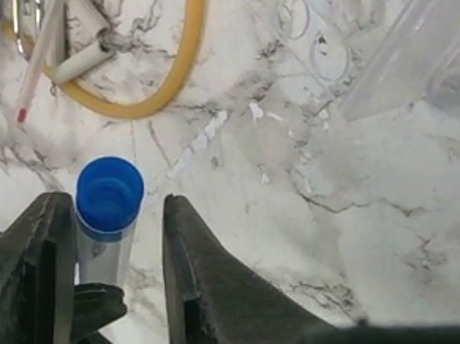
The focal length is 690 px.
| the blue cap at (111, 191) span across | 0.5 inches. |
